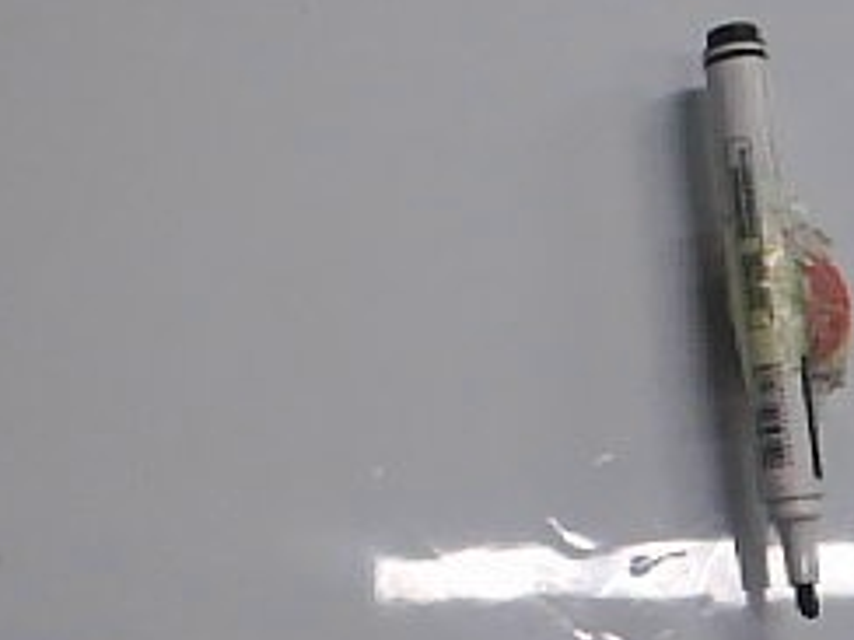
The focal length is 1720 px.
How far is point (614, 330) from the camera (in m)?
0.404
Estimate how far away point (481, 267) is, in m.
0.403
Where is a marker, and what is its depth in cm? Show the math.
Location: (747, 173)
Opposite edges: (736, 27), (801, 614)
Size in pixels = √((801 − 736)² + (614 − 27)²) = 591 px
True size ≈ 13.6 cm
Depth = focal length × true size / size in pixels = 1720 × 13.6 / 591 = 39.6 cm
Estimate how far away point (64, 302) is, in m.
0.389
